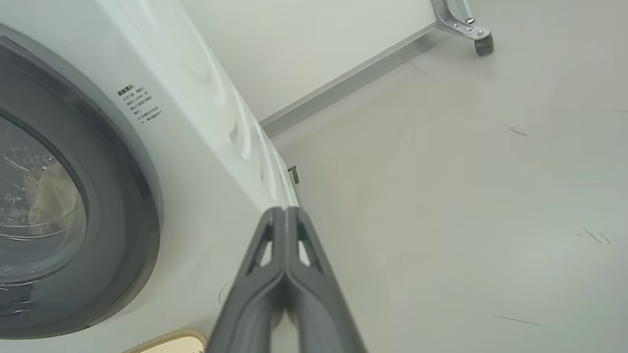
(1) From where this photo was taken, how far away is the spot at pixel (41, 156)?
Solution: Roughly 443 millimetres.
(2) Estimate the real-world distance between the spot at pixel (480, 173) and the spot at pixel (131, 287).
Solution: Roughly 634 millimetres.
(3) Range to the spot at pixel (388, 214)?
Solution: Around 752 millimetres.
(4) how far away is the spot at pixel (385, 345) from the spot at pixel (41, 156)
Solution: Just about 545 millimetres.
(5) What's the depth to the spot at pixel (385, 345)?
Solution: Its depth is about 544 millimetres.
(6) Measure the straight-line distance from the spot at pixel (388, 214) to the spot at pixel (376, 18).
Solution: My estimate is 607 millimetres.
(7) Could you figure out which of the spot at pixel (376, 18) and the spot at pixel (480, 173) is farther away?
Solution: That's the spot at pixel (376, 18).
